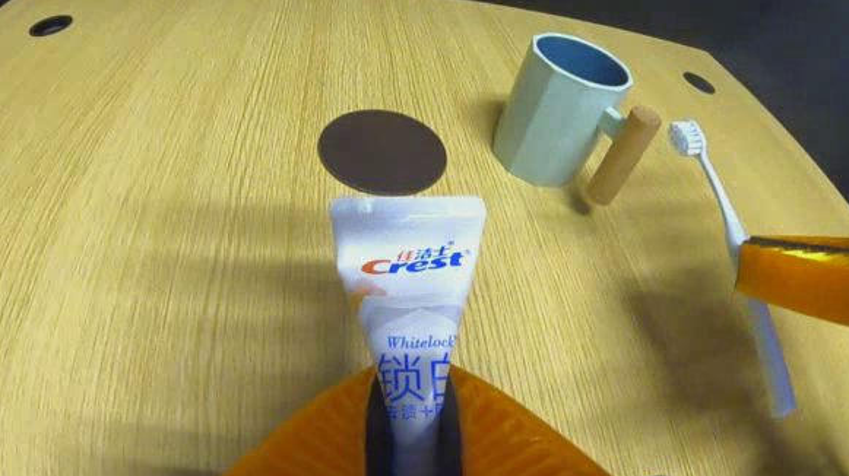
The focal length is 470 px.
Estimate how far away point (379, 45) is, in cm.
44.8
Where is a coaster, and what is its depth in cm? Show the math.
Pixel: (382, 152)
Endpoints: (317, 152), (446, 152)
Apparent size = 446 − 317 = 129 px
Physical size ≈ 9.5 cm
Depth = focal length × physical size / apparent size = 470 × 9.5 / 129 = 34.6 cm
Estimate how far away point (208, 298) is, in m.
0.228
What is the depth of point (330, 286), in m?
0.250
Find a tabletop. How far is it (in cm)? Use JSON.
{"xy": [88, 222], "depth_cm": 24.0}
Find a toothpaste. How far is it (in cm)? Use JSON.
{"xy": [409, 294], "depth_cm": 12.7}
